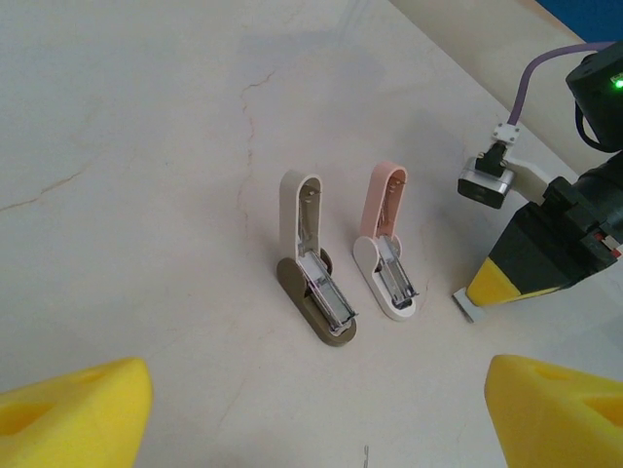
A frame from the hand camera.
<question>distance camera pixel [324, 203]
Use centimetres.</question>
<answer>31.7 cm.</answer>
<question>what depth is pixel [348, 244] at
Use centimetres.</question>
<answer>Close to 30.2 cm.</answer>
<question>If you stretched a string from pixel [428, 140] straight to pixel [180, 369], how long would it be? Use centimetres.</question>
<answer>Around 37.7 cm.</answer>
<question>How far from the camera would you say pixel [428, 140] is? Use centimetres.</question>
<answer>Pixel [428, 140] sits about 45.6 cm away.</answer>
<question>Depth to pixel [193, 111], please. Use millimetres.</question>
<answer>Depth: 313 mm.</answer>
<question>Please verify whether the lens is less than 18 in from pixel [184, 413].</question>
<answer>yep</answer>
